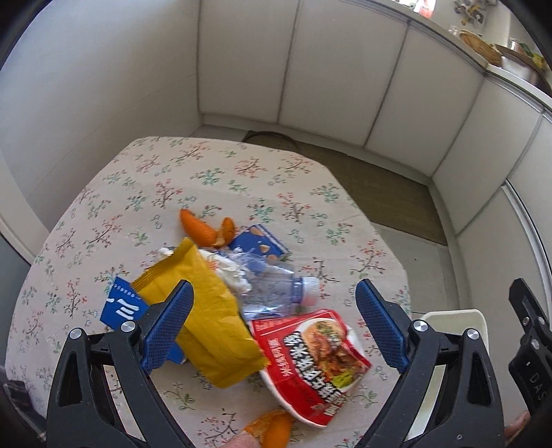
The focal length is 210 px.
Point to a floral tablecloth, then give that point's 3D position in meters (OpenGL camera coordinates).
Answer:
(206, 165), at (-0.119, 0.103, -0.344)

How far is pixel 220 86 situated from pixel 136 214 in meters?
0.766

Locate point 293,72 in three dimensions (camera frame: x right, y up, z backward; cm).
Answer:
(6.8, 59.0, -66.3)

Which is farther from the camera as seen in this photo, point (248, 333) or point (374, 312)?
point (248, 333)

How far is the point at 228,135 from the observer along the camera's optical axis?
915mm

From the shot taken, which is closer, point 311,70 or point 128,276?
point 128,276

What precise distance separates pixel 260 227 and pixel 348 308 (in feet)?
0.500

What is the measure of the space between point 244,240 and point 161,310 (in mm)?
179

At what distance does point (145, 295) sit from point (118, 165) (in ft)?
1.084

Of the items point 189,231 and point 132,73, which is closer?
point 189,231

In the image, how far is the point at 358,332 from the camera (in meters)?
0.216

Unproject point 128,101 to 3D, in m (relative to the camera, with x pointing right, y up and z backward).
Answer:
(-0.446, 0.375, -0.445)

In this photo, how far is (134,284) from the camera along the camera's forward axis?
15.8cm

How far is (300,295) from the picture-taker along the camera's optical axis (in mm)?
199

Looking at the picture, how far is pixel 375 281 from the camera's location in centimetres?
26.4

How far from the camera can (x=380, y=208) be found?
29.37 inches

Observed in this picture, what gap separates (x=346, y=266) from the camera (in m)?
0.273

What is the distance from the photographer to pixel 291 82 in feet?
2.294
